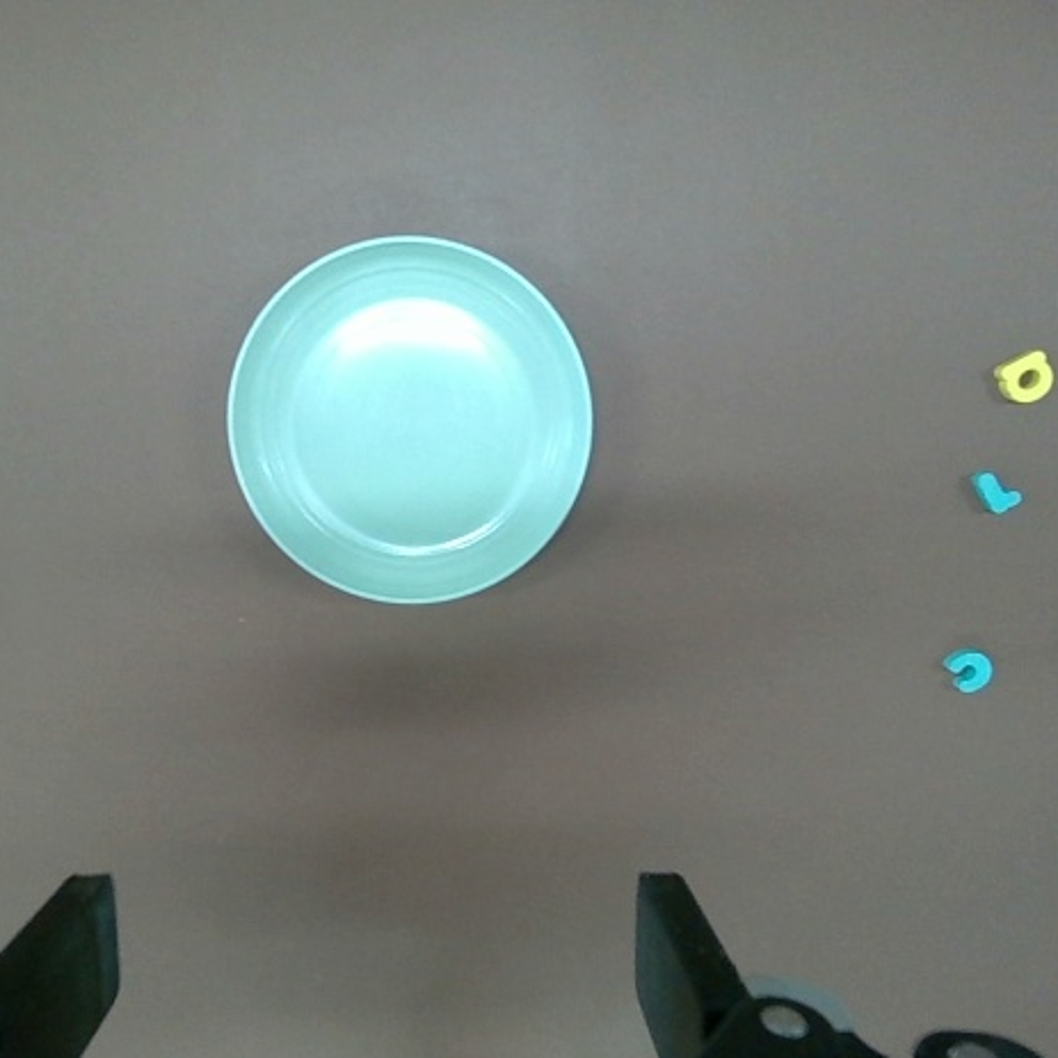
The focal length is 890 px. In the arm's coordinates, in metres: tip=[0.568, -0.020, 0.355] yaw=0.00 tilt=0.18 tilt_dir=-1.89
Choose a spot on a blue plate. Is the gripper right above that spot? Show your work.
Blue plate: pixel (410, 394)
Where the gripper would land: (450, 509)
Gap right in the image ≈ -0.021 m
Gap up in the image ≈ 0.065 m
Image right, in the arm's axes = (cos(yaw), sin(yaw)) = (cos(0.00), sin(0.00)) = (1.000, 0.000)
Image up, in the arm's axes = (-sin(yaw), cos(yaw)) = (0.000, 1.000)
Move = gap right · image right + gap up · image up = -0.021 · (1.000, 0.000) + 0.065 · (0.000, 1.000) = (-0.021, 0.065) m
Target = tip + move = (0.568, -0.020) + (-0.021, 0.065) = (0.547, 0.045) m
Distance to move = √((-0.021)² + 0.065²) = 0.068 m
Lined up (within 0.02 m)? 0.068 ≥ 0.02, so no
